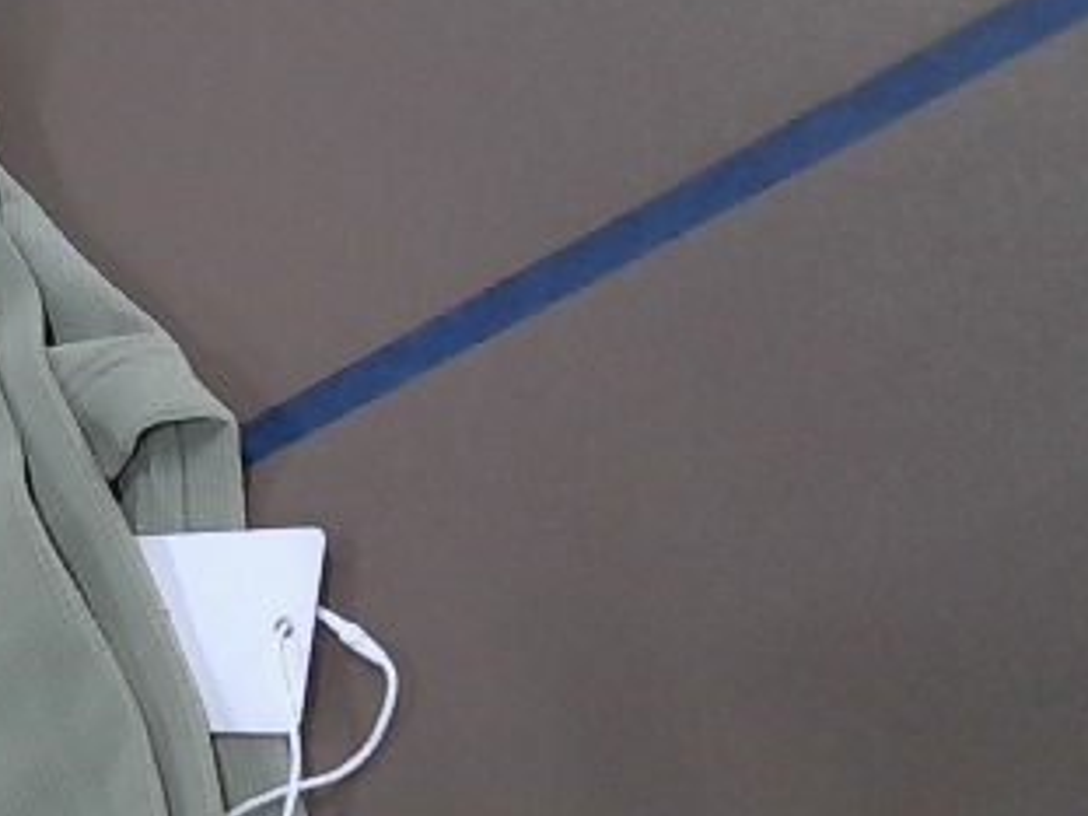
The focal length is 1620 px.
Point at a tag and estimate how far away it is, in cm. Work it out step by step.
Location: (229, 583)
Edges: (230, 534), (230, 733)
Size in pixels = 733 - 534 = 199 px
True size ≈ 4.0 cm
Distance from the camera = focal length · true size / size in pixels = 1620 · 4.0 / 199 = 32.6 cm
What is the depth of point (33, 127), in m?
0.383
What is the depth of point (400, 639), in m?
0.293
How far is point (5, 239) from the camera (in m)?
0.365
